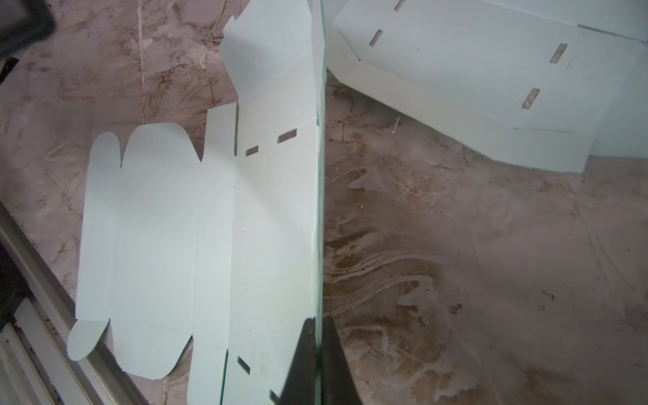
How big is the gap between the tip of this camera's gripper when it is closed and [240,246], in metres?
0.09

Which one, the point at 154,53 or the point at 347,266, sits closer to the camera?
the point at 347,266

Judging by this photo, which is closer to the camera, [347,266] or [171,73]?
[347,266]

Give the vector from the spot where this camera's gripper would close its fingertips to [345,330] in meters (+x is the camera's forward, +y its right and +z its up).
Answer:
(0.079, 0.021, -0.043)

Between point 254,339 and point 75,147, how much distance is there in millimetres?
355

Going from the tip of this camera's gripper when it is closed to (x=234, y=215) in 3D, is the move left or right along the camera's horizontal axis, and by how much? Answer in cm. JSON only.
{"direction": "left", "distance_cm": 6.6}

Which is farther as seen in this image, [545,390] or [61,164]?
[61,164]

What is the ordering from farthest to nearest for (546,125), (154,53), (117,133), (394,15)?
(154,53) → (117,133) → (394,15) → (546,125)

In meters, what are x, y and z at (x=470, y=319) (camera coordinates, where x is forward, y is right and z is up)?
(0.157, 0.105, -0.077)

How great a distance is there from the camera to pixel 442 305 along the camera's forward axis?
0.534 ft

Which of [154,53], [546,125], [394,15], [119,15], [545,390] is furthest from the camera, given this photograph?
[119,15]

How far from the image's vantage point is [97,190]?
0.859ft

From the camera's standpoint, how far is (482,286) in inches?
6.30

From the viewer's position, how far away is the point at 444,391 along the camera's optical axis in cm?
15.1

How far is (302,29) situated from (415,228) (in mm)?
149

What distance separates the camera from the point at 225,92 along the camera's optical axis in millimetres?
260

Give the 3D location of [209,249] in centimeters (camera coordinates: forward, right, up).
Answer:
(19.1, -9.2, -3.9)

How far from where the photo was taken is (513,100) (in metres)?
0.18

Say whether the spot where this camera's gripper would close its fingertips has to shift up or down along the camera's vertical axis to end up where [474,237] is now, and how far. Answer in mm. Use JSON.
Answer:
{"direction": "up", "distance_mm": 24}

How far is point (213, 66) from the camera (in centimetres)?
27.5

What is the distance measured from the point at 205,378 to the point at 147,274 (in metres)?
0.10

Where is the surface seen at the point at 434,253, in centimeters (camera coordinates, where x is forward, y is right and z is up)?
(17.2, 8.8, -3.8)

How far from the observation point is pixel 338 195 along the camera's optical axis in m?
0.20

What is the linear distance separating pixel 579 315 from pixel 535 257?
1.47 inches

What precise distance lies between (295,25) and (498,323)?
0.22 meters

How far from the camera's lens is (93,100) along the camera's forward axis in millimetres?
313

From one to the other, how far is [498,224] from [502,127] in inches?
2.87
